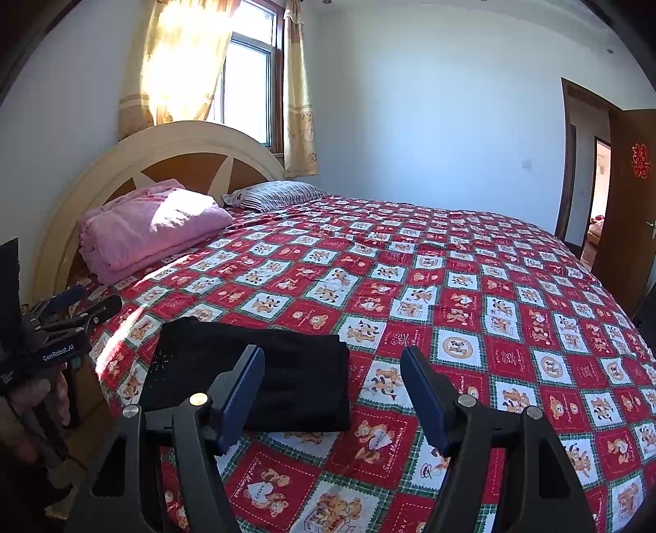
> Give the depth of pixel (459, 185) relative to the camera. In m, please. No need to be exact.
2.0
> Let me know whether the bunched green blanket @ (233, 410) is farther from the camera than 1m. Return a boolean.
no bunched green blanket in view
> In this picture, how far from the camera is pixel (232, 483) (m)? No need to be exact.
0.2
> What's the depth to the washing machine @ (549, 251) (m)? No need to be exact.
no washing machine in this image
